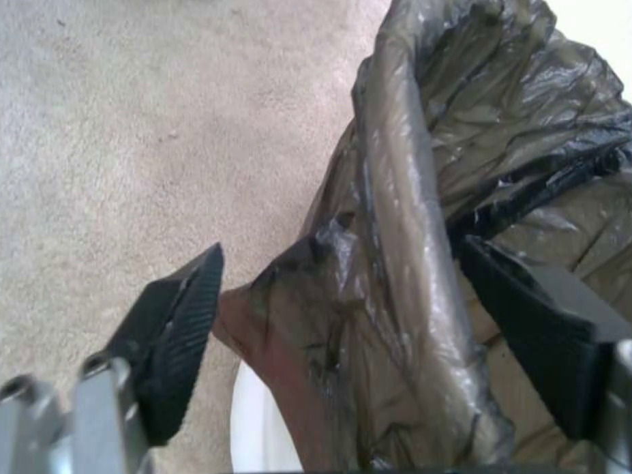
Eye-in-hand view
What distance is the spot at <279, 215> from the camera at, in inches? About 14 inches.
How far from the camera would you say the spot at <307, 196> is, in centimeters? About 38 centimeters.
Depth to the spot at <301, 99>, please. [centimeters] About 42 centimeters.
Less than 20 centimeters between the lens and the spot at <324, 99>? No.
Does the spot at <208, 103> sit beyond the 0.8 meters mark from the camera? No.
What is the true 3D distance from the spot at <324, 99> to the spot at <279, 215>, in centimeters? About 15 centimeters.
